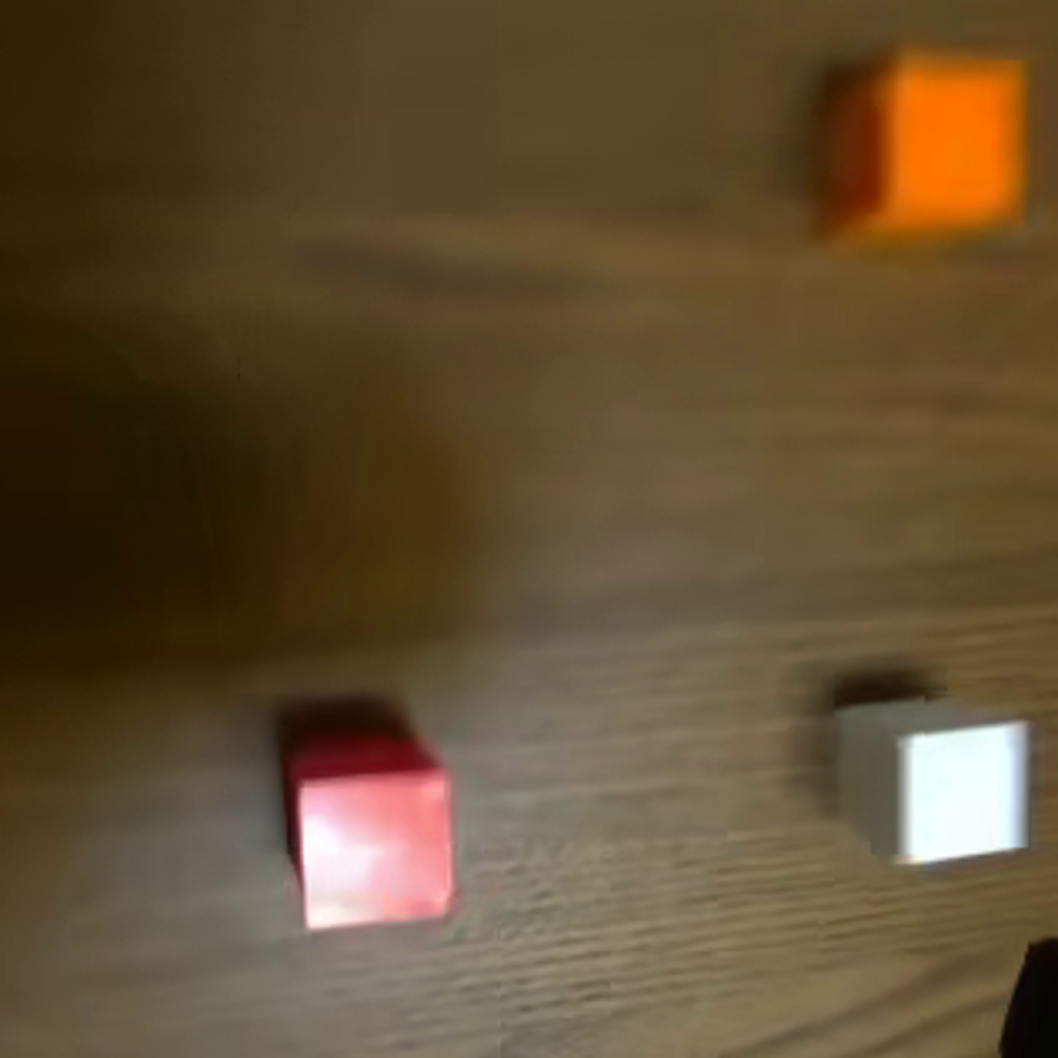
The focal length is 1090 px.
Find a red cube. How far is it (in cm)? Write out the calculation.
Pixel: (372, 819)
Endpoints: (364, 736), (381, 919)
Size in the image = √((381 - 364)² + (919 - 736)²) = 184 px
Real size ≈ 3.2 cm
Depth = focal length · real size / size in the image = 1090 · 3.2 / 184 = 19.0 cm
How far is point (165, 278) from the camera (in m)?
0.188
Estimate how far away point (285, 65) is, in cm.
18.9
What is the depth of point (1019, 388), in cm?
22.2
